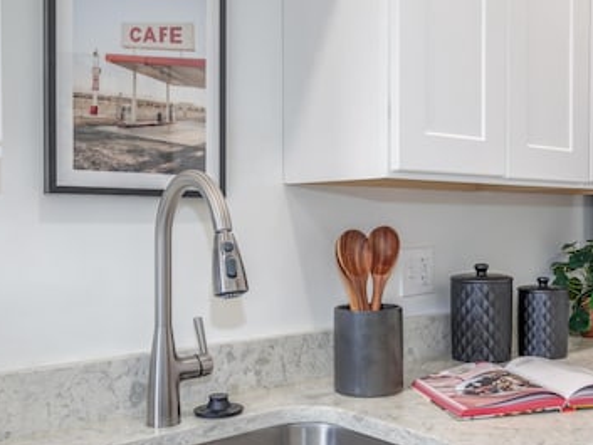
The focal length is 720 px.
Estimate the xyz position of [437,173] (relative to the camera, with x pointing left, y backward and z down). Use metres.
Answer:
(-0.26, -1.32, -0.09)

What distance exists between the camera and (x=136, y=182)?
1316 millimetres

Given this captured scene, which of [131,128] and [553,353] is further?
[553,353]

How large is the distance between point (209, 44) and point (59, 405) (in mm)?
701

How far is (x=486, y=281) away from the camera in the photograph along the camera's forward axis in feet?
5.32

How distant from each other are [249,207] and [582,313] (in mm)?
1019

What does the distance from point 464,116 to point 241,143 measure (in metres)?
0.44

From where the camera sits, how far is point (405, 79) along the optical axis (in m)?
1.27

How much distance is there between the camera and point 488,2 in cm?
138

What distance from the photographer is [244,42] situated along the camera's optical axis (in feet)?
4.85

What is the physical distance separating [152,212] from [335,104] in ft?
1.30

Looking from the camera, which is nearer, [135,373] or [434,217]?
[135,373]

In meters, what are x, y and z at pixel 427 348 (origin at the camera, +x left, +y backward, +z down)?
(-0.32, -1.72, 0.31)

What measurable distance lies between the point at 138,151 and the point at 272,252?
345mm

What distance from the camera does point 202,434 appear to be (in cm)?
122

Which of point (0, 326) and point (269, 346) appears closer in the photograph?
point (0, 326)

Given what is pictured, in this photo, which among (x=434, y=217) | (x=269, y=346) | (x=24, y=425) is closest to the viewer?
(x=24, y=425)

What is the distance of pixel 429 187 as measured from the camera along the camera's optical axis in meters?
1.69

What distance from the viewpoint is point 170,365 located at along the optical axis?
1.23 metres

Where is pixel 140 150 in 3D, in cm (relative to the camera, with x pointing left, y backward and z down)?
(27, -132, -13)

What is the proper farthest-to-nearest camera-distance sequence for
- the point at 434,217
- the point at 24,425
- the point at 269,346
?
the point at 434,217
the point at 269,346
the point at 24,425

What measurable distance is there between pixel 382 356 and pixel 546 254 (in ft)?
3.09

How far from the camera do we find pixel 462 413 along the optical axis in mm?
1198
